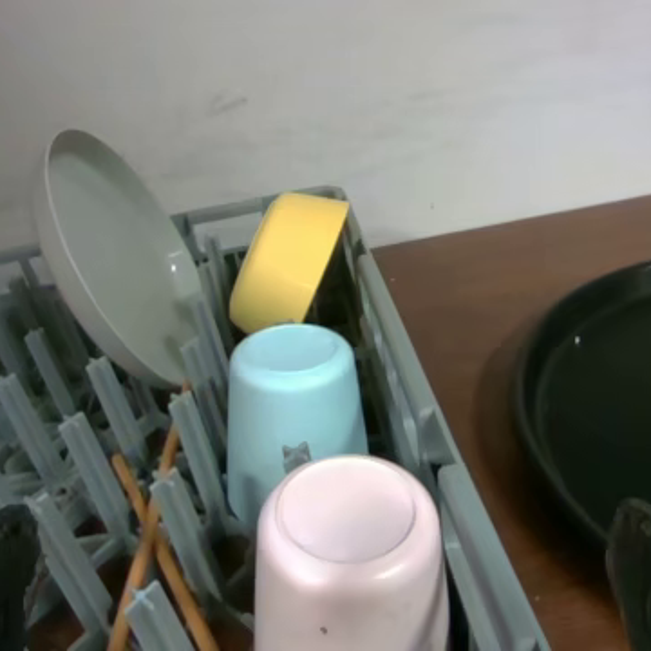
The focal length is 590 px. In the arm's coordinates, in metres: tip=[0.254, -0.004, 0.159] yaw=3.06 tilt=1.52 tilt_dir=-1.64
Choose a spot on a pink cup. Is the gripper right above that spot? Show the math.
Pink cup: at (346, 541)
Spot straight below the gripper: below the image
Offset right in the image ≈ -0.004 m
Offset up in the image ≈ 0.054 m
Image right, in the arm's axes = (cos(yaw), sin(yaw)) = (cos(3.06), sin(3.06)) = (-0.997, 0.082)
Image up, in the arm's axes = (-sin(yaw), cos(yaw)) = (-0.082, -0.997)
Move = offset right × image right + offset up × image up = -0.004 × (-0.997, 0.082) + 0.054 × (-0.082, -0.997) = (0.000, -0.054) m
New position = tip + move = (0.254, -0.004) + (0.000, -0.054) = (0.254, -0.058) m
Distance to move = √(0.000² + (-0.054)²) = 0.054 m
Lined up (within 0.02 m)? 0.054 ≥ 0.02, so no
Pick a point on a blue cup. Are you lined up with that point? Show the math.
Blue cup: at (292, 407)
Spot straight below the gripper: below the image
Offset right in the image ≈ -0.027 m
Offset up in the image ≈ 0.133 m
Image right, in the arm's axes = (cos(yaw), sin(yaw)) = (cos(3.06), sin(3.06)) = (-0.997, 0.082)
Image up, in the arm's axes = (-sin(yaw), cos(yaw)) = (-0.082, -0.997)
Move = offset right × image right + offset up × image up = -0.027 × (-0.997, 0.082) + 0.133 × (-0.082, -0.997) = (0.016, -0.135) m
New position = tip + move = (0.254, -0.004) + (0.016, -0.135) = (0.270, -0.139) m
Distance to move = √(0.016² + (-0.135)²) = 0.136 m
Lined up (within 0.02 m)? 0.136 ≥ 0.02, so no
